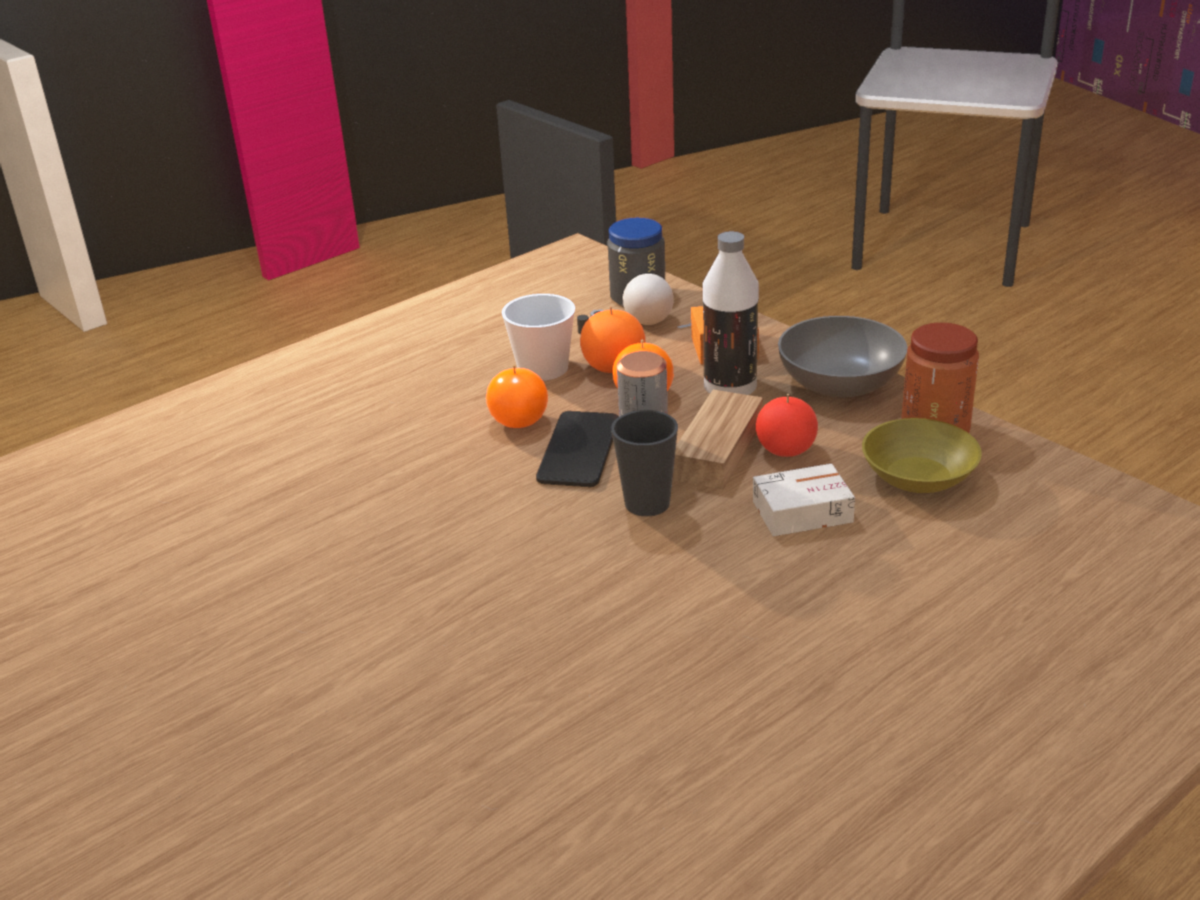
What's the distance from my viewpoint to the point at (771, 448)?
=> 1.49 m
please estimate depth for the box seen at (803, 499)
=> 1.39 m
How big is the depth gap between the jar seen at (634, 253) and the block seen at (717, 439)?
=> 0.30 m
